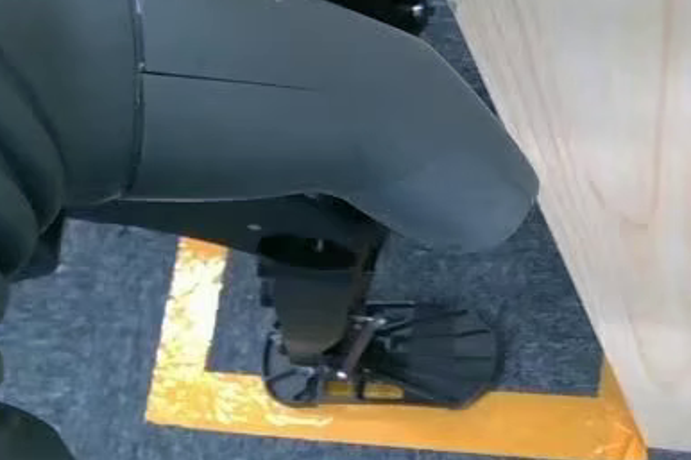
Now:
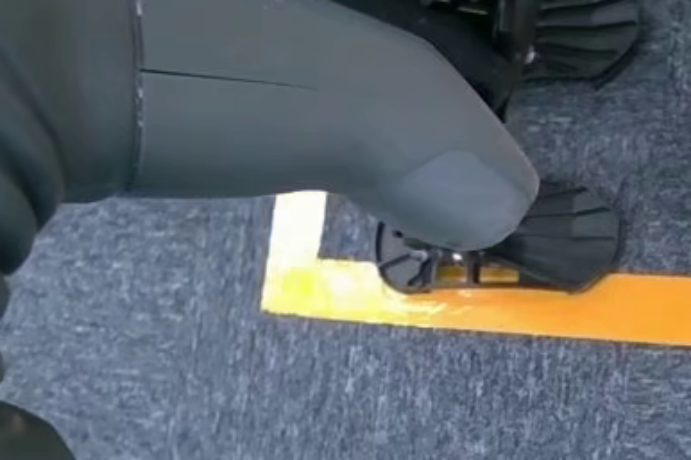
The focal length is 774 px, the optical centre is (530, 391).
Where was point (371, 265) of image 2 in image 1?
[258, 379]
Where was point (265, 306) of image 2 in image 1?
[149, 417]
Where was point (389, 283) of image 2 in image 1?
[276, 397]
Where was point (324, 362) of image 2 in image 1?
out of view
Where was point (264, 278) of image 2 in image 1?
[149, 389]
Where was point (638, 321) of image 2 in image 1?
[516, 436]
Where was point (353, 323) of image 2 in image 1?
[239, 435]
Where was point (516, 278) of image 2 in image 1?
[400, 395]
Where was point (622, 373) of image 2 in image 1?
out of view
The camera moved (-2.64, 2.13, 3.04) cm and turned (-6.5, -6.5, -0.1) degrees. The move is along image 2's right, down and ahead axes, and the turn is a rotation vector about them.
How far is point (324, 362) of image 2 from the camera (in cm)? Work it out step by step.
In image 1: out of view, so can't triangulate
Depth ≈ 75.1 cm
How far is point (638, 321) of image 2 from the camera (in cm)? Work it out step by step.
In image 1: (516, 436)
Lens distortion: small
Without the rotation = (516, 436) rotated by (6.5, 6.5, 0.1) degrees = (604, 348)
Shift in x = 604 - 638 = -34 px
Pixels from centre = 604 - 530 = 74 px
Depth = (focal length * move right - pixels from centre * move ahead) / shift = (774 * (-2.64) - 74 * 3.04) / (-34) = (-2043.36 - 224.96) / (-34) = -2268.32 / (-34) = 66.7 cm
